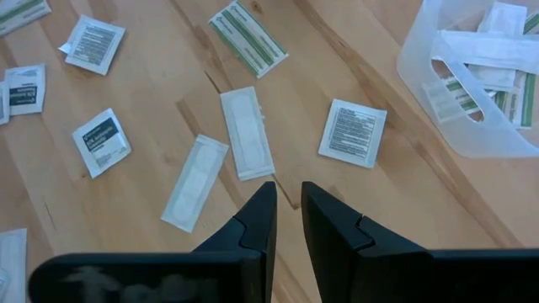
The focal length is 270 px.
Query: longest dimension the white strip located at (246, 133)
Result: about 9.0 cm
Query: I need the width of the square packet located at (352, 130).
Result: about 5.4 cm
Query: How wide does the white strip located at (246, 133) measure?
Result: about 3.5 cm
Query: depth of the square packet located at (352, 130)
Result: about 25.5 cm
